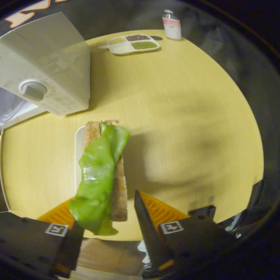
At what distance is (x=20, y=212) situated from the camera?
0.197 meters

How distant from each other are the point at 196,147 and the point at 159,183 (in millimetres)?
100

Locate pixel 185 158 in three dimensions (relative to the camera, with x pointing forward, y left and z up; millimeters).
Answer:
(220, -86, -38)

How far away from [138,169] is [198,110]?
0.183 meters

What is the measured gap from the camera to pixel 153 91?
0.828 ft

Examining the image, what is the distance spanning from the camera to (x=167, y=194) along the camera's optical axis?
0.684ft

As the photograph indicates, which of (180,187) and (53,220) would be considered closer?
(53,220)

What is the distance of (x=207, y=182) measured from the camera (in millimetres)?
208

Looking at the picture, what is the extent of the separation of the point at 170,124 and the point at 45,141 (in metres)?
0.292

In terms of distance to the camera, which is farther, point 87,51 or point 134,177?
point 87,51

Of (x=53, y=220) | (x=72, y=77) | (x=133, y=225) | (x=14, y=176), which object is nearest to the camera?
(x=53, y=220)

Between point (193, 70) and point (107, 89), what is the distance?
0.779 ft

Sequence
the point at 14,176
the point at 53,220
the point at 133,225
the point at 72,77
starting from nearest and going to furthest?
the point at 53,220
the point at 72,77
the point at 133,225
the point at 14,176

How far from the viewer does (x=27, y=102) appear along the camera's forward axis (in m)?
0.227

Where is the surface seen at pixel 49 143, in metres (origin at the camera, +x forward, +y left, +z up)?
(0.243, 0.213, -0.008)

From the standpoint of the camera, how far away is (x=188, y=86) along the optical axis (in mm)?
251

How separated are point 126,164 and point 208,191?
0.593 ft

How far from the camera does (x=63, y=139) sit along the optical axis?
0.243m

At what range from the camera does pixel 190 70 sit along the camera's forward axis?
0.261 meters

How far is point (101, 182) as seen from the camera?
0.096 metres

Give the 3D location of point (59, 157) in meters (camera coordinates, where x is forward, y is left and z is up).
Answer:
(0.235, 0.178, -0.044)

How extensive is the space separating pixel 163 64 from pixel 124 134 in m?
0.276

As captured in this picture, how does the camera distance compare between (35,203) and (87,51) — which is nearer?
(35,203)
